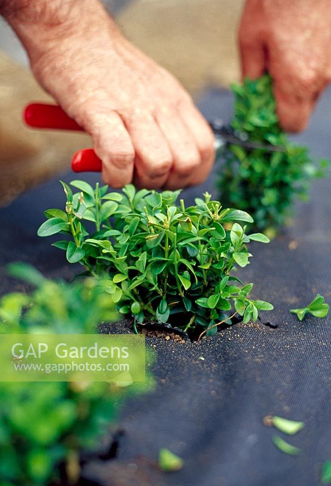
- the pruning shears maximum length: 210 mm.
- max-extent winner the metal blade located at column 238, row 138 vs the box plant located at column 160, row 253: The box plant.
- the box plant located at column 160, row 253 compared to the metal blade located at column 238, row 138, nearer: The box plant.
- the small green leaf located at column 313, row 308 major axis length: 25 mm.
